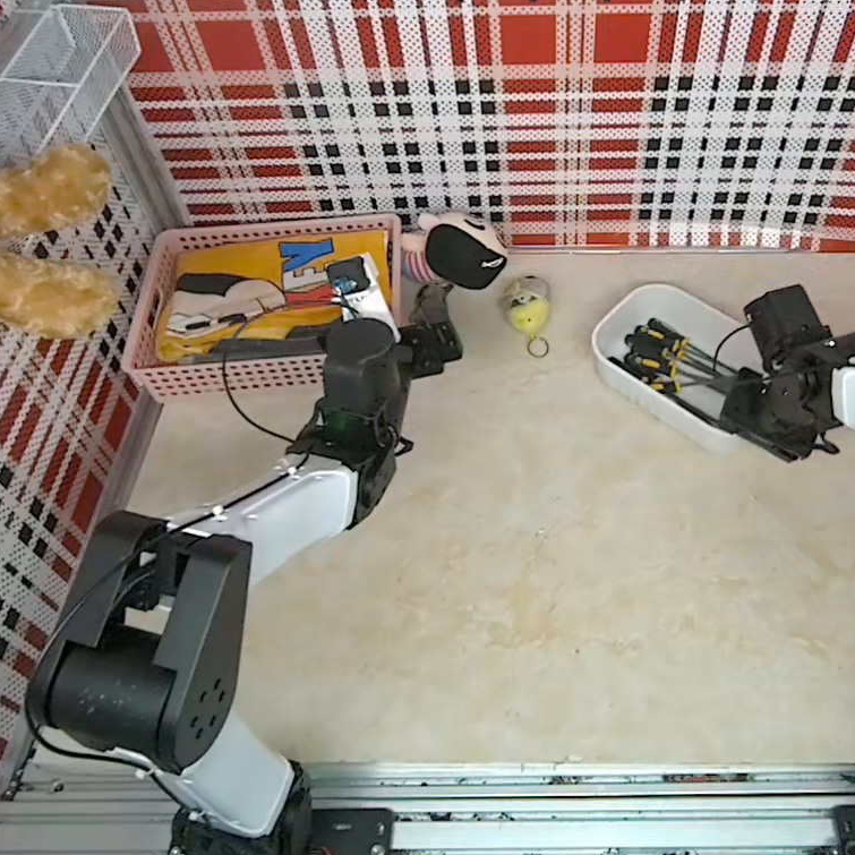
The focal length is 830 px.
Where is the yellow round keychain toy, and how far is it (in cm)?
(526, 305), 111.7 cm
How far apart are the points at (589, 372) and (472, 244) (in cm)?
22.9
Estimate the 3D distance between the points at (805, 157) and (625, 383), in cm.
43.7
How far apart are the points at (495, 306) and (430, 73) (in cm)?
32.2
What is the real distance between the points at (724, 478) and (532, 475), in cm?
23.3
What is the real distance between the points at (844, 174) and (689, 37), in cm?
33.5
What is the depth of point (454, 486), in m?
0.996
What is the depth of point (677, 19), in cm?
99.6
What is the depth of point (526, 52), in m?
1.033
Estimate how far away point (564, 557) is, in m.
0.940
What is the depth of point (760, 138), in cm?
115.0
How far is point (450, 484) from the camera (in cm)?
100.1
